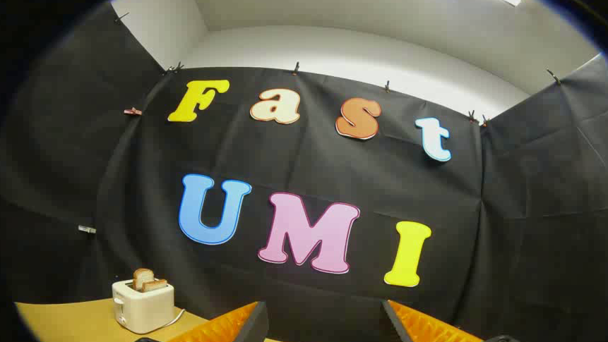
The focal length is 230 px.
[request] How far back from the lens is the spot at 207,65 in centimetres? No need to be exact. Number only.
[reply] 140
[request] Find the depth of the spot at 163,200. Measure in centimetres. No need to be exact. Number only.
[reply] 90
[request] What's the straight distance from the spot at 474,185 over to the spot at 163,200 in centimetres? No need to be exact. Number only.
[reply] 143
[request] Is the spot at 212,195 more distant from the camera than 140 cm?
[reply] No.
[request] what depth is the spot at 491,125 at
Measure in centimetres. No need to be exact. Number only.
[reply] 97
[request] need distance the spot at 222,177 to the spot at 171,204
Measure in centimetres. No need to be exact. Number only.
[reply] 28
